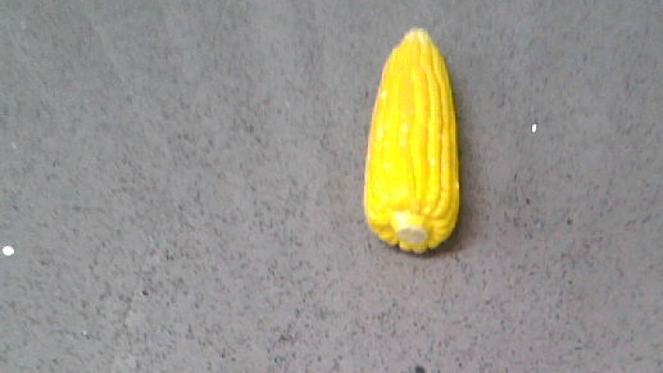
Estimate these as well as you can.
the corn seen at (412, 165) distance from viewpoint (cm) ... 32.4
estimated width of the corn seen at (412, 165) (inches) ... 1.9
